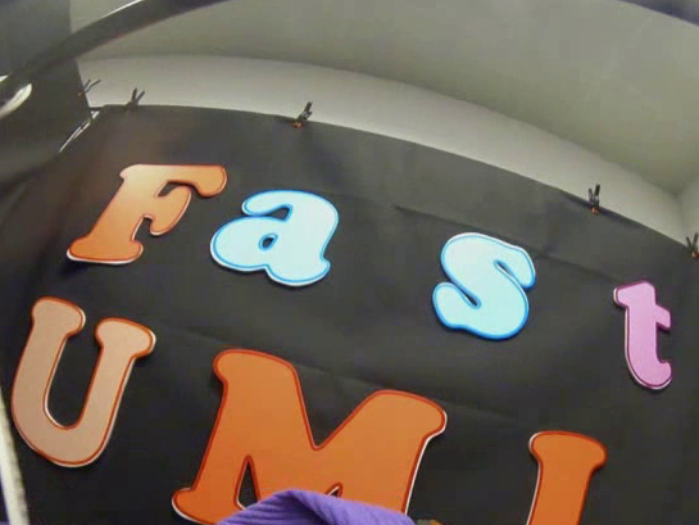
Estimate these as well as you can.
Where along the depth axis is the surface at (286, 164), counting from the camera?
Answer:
34.7 inches
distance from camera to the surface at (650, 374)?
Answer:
25.6 inches
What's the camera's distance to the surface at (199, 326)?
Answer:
25.3 inches
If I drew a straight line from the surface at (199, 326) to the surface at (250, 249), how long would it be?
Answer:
7.3 inches
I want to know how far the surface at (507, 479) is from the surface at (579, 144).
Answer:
79.2 inches
